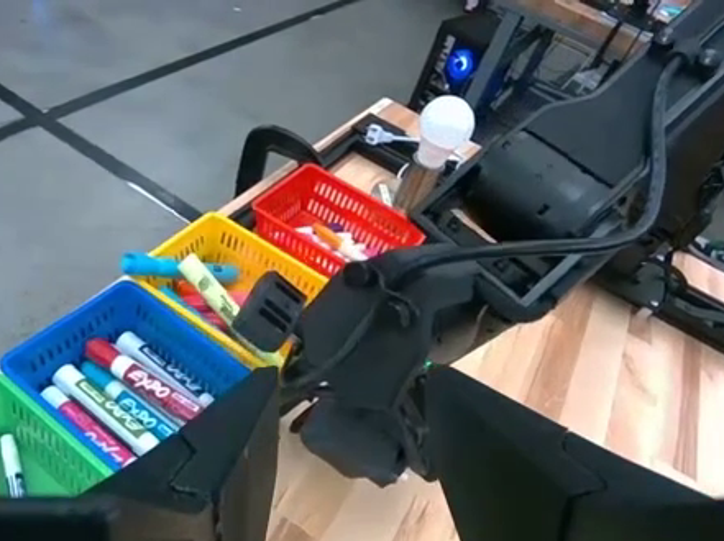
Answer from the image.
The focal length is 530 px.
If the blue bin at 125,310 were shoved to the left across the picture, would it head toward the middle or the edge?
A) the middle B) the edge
B

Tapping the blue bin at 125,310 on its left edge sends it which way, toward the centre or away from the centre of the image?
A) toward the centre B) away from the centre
A

